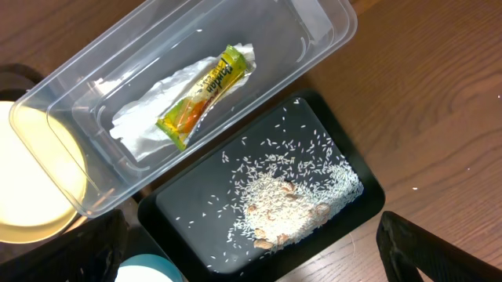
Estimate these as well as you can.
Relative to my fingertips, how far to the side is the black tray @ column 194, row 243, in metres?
0.079 m to the left, more or less.

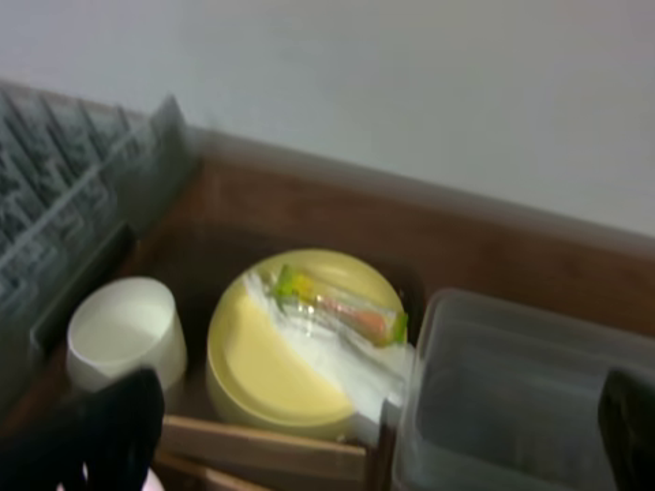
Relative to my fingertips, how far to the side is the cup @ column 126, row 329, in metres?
0.206 m to the left, more or less.

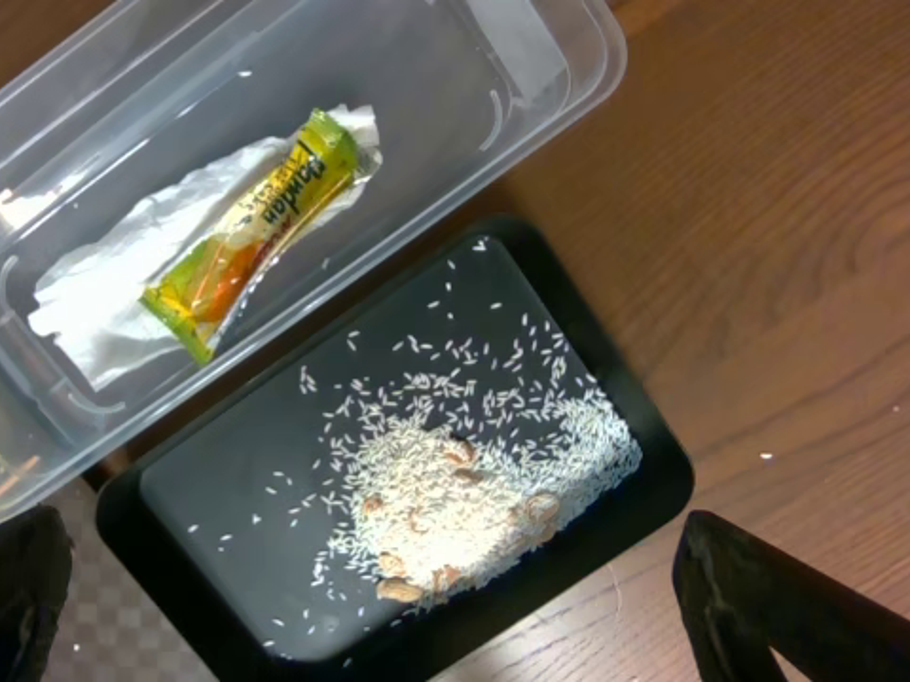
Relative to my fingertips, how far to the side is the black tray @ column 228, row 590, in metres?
0.081 m to the left, more or less.

